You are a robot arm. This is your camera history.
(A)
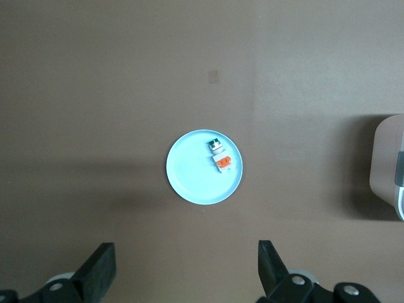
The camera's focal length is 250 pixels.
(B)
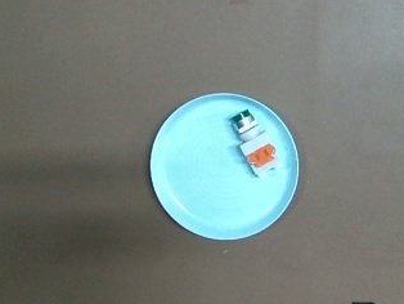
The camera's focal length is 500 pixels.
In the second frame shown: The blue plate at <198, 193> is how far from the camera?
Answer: 0.631 meters.
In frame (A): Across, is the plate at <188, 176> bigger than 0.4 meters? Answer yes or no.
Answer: No.
